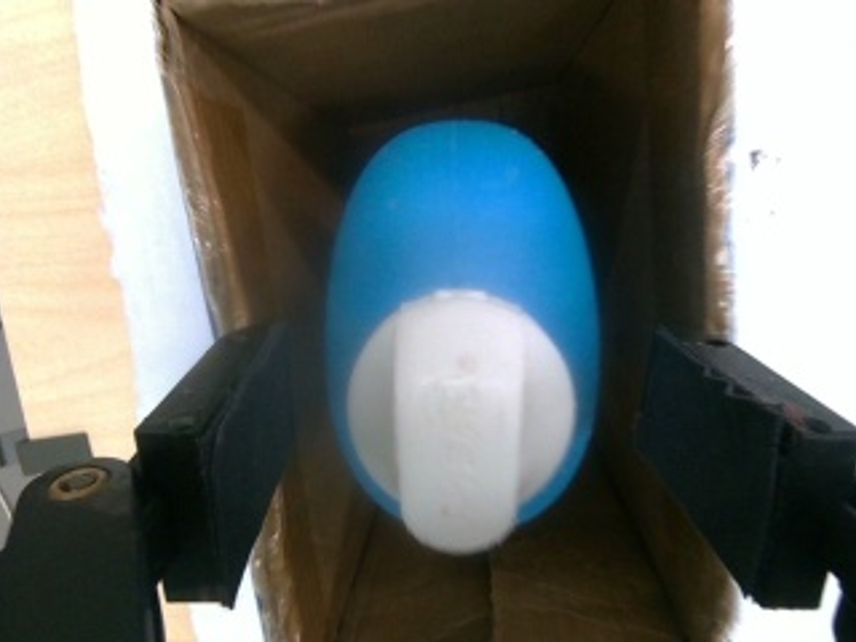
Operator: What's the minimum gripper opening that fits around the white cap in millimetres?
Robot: 32
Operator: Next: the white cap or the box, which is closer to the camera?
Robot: white cap
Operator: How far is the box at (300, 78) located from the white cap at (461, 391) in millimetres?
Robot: 116
